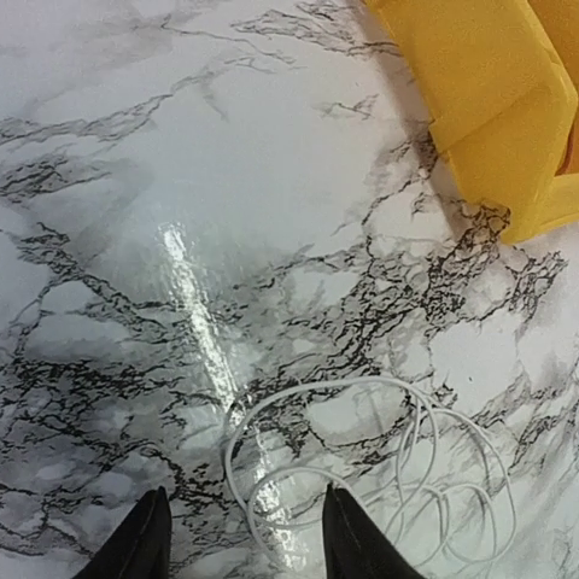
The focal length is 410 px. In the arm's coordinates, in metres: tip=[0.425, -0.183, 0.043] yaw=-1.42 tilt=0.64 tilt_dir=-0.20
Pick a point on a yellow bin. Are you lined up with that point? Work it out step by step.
Yellow bin: pixel (518, 77)
Going straight down, the gripper lands at: (220, 474)
Offset right in the picture ≈ 0.097 m
Offset up in the picture ≈ 0.132 m
Picture right, in the arm's axes = (cos(yaw), sin(yaw)) = (cos(-1.42), sin(-1.42)) = (0.150, -0.989)
Picture up, in the arm's axes = (-sin(yaw), cos(yaw)) = (0.989, 0.150)
Move = offset right × picture right + offset up × picture up = 0.097 × (0.150, -0.989) + 0.132 × (0.989, 0.150) = (0.145, -0.076) m
Goal = tip + move = (0.425, -0.183) + (0.145, -0.076) = (0.570, -0.259) m
Distance to move = √(0.145² + (-0.076)²) = 0.164 m
Lined up (within 0.02 m)? 0.164 ≥ 0.02, so no
